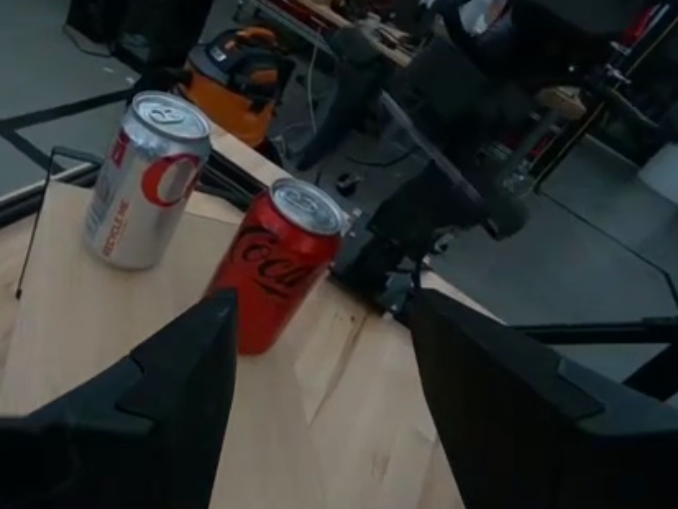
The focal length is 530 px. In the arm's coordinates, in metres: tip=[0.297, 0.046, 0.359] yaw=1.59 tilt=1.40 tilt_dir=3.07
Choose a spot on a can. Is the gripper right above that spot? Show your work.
Can: pixel (155, 160)
Spot straight below the gripper: below the picture
Error right in the picture ≈ -0.051 m
Error up in the picture ≈ 0.229 m
Picture right, in the arm's axes = (cos(yaw), sin(yaw)) = (cos(1.59), sin(1.59)) = (-0.019, 1.000)
Picture up, in the arm's axes = (-sin(yaw), cos(yaw)) = (-1.000, -0.019)
Move = error right × picture right + error up × picture up = -0.051 × (-0.019, 1.000) + 0.229 × (-1.000, -0.019) = (-0.228, -0.055) m
New position = tip + move = (0.297, 0.046) + (-0.228, -0.055) = (0.069, -0.009) m
Length of the move = √((-0.228)² + (-0.055)²) = 0.235 m
Lined up (within 0.02 m)? 0.235 ≥ 0.02, so no
